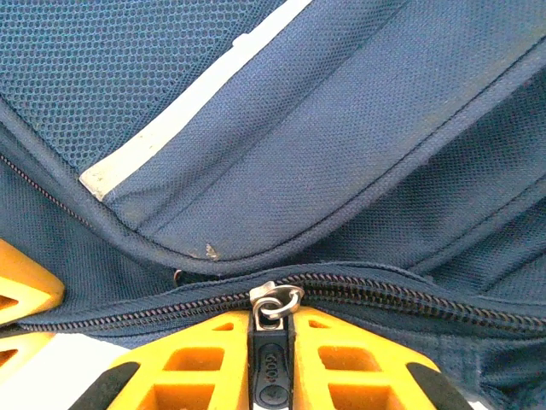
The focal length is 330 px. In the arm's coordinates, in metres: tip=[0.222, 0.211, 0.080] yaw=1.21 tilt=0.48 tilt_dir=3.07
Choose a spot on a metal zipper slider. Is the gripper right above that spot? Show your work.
Metal zipper slider: pixel (271, 335)
Where the gripper would land: (278, 331)
Offset right in the image ≈ 0.002 m
Offset up in the image ≈ 0.006 m
Image right, in the arm's axes = (cos(yaw), sin(yaw)) = (cos(1.21), sin(1.21)) = (0.353, 0.936)
Image up, in the arm's axes = (-sin(yaw), cos(yaw)) = (-0.936, 0.353)
Move = offset right × image right + offset up × image up = 0.002 × (0.353, 0.936) + 0.006 × (-0.936, 0.353) = (-0.005, 0.004) m
Target = tip + move = (0.222, 0.211) + (-0.005, 0.004) = (0.217, 0.215) m
Distance to move = √((-0.005)² + 0.004²) = 0.006 m
Lined up (within 0.02 m)? 0.006 < 0.02, so yes
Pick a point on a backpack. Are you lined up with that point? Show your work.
Backpack: pixel (345, 151)
Where the gripper would land: (278, 331)
Offset right in the image ≈ 0.019 m
Offset up in the image ≈ 0.049 m
Image right, in the arm's axes = (cos(yaw), sin(yaw)) = (cos(1.21), sin(1.21)) = (0.353, 0.936)
Image up, in the arm's axes = (-sin(yaw), cos(yaw)) = (-0.936, 0.353)
Move = offset right × image right + offset up × image up = 0.019 × (0.353, 0.936) + 0.049 × (-0.936, 0.353) = (-0.039, 0.035) m
Target = tip + move = (0.222, 0.211) + (-0.039, 0.035) = (0.183, 0.246) m
Distance to move = √((-0.039)² + 0.035²) = 0.052 m
Lined up (within 0.02 m)? 0.052 ≥ 0.02, so no
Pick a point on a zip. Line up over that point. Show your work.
Zip: pixel (322, 288)
Where the gripper would land: (278, 331)
Offset right in the image ≈ 0.013 m
Offset up in the image ≈ 0.013 m
Image right, in the arm's axes = (cos(yaw), sin(yaw)) = (cos(1.21), sin(1.21)) = (0.353, 0.936)
Image up, in the arm's axes = (-sin(yaw), cos(yaw)) = (-0.936, 0.353)
Move = offset right × image right + offset up × image up = 0.013 × (0.353, 0.936) + 0.013 × (-0.936, 0.353) = (-0.008, 0.017) m
Target = tip + move = (0.222, 0.211) + (-0.008, 0.017) = (0.214, 0.228) m
Distance to move = √((-0.008)² + 0.017²) = 0.019 m
Lined up already (within 0.02 m)? 0.019 < 0.02, so yes
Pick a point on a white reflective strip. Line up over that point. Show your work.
White reflective strip: pixel (111, 171)
Where the gripper would land: (278, 331)
Offset right in the image ≈ -0.046 m
Offset up in the image ≈ 0.046 m
Image right, in the arm's axes = (cos(yaw), sin(yaw)) = (cos(1.21), sin(1.21)) = (0.353, 0.936)
Image up, in the arm's axes = (-sin(yaw), cos(yaw)) = (-0.936, 0.353)
Move = offset right × image right + offset up × image up = -0.046 × (0.353, 0.936) + 0.046 × (-0.936, 0.353) = (-0.059, -0.027) m
Target = tip + move = (0.222, 0.211) + (-0.059, -0.027) = (0.163, 0.184) m
Distance to move = √((-0.059)² + (-0.027)²) = 0.065 m
Lined up already (within 0.02 m)? 0.065 ≥ 0.02, so no
